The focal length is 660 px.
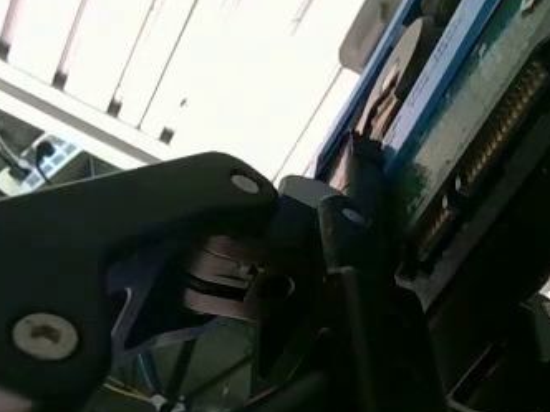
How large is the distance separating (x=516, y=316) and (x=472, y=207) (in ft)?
0.076

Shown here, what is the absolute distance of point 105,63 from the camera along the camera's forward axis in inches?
18.83

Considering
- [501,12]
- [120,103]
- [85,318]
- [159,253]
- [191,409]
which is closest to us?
[85,318]

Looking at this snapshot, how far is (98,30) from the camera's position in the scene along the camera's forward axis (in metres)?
0.467

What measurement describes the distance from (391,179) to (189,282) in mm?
58

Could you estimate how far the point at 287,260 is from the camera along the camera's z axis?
114 millimetres

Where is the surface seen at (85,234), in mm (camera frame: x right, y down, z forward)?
(-24, 4, 88)

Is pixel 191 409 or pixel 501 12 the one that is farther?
pixel 191 409

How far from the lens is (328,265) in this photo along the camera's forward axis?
0.103m

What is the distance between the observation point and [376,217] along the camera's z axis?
0.128 m

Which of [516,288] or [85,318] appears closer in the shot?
[85,318]

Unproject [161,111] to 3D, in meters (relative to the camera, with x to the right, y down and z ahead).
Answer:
(-0.079, -0.067, 0.490)

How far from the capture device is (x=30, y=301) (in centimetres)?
7.6

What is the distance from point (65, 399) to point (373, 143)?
0.375 feet

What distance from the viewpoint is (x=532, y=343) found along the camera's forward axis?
10.8cm

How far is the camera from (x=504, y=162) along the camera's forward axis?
10.6 cm

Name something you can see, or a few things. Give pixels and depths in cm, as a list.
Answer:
- disk [509, 83]: 10.7 cm
